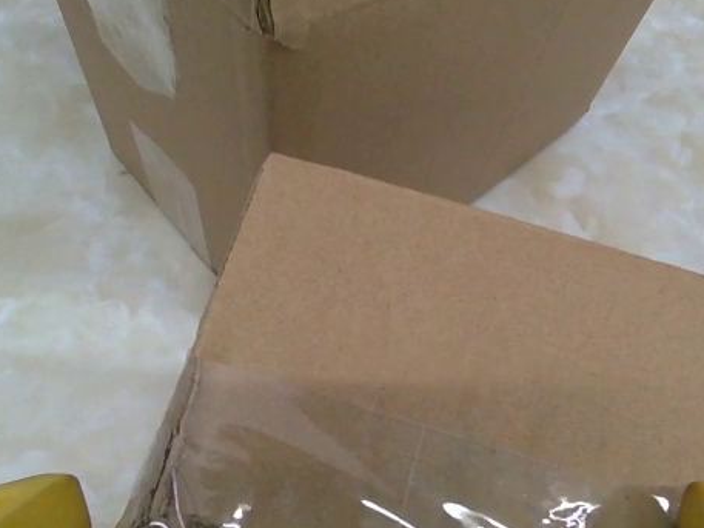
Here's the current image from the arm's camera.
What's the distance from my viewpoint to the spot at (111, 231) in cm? 28.5
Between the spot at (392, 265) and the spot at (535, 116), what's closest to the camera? spot at (392, 265)
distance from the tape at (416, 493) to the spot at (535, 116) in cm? 23.3
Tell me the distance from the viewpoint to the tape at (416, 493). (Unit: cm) 8.2
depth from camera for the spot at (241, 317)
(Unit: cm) 9.1
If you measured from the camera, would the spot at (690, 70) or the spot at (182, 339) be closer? spot at (182, 339)
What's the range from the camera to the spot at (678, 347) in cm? 9.6
